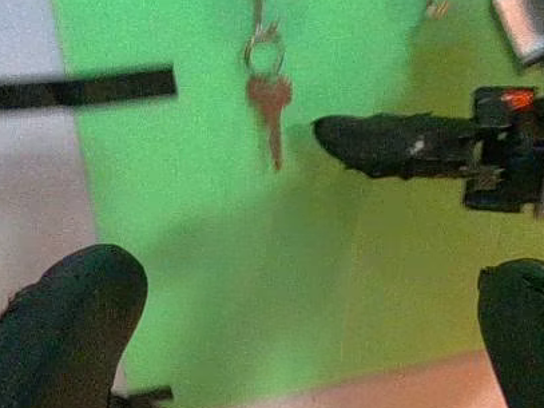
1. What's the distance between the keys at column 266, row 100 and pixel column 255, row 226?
0.082 metres.
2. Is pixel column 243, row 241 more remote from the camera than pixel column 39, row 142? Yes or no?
Yes.
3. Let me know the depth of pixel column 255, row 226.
0.345 metres.
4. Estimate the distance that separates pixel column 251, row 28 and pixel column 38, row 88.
0.111 metres.
